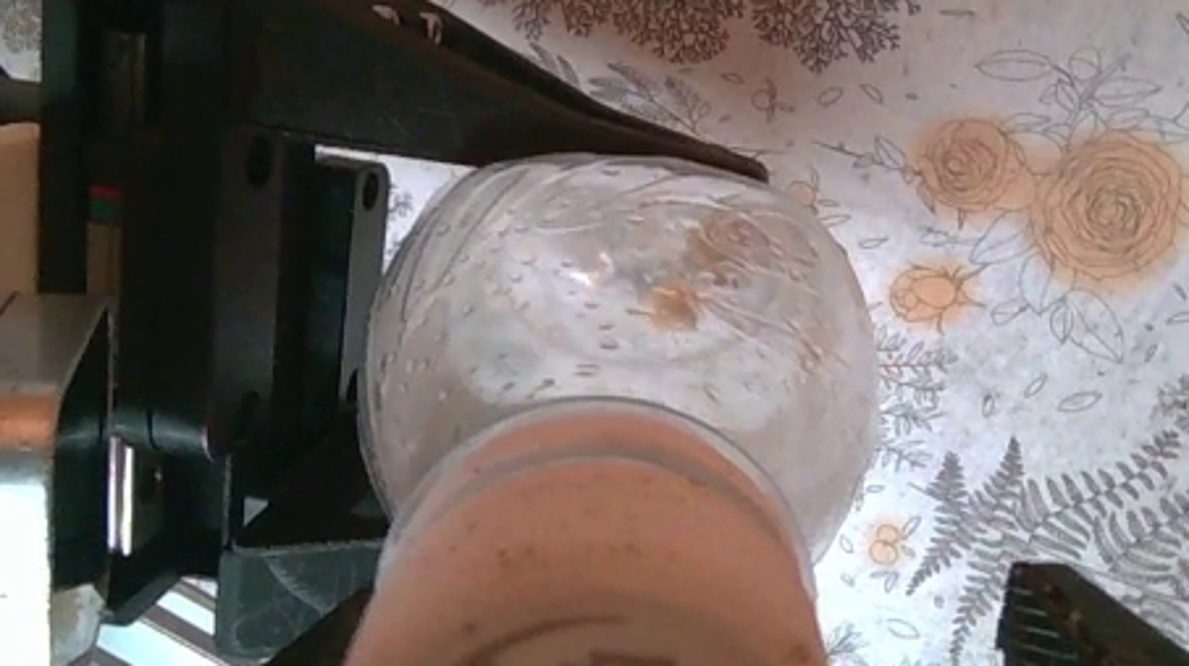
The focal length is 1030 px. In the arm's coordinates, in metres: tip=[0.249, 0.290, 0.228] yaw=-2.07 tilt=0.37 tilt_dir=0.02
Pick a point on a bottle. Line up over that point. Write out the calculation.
Bottle: at (618, 336)
Where the gripper would land: (852, 280)
Gap right in the picture ≈ -0.019 m
Gap up in the picture ≈ 0.020 m (as if seen from straight overhead; perspective puts the point's pixel below the landing spot)
Picture right, in the arm's axes = (cos(yaw), sin(yaw)) = (cos(-2.07), sin(-2.07)) = (-0.479, -0.878)
Picture up, in the arm's axes = (-sin(yaw), cos(yaw)) = (0.878, -0.479)
Move = gap right · picture right + gap up · picture up = -0.019 · (-0.479, -0.878) + 0.020 · (0.878, -0.479) = (0.027, 0.007) m
Goal = tip + move = (0.249, 0.290) + (0.027, 0.007) = (0.276, 0.297) m
Length of the move = √(0.027² + 0.007²) = 0.028 m
Lined up before moving (within 0.02 m)? 0.028 ≥ 0.02, so no
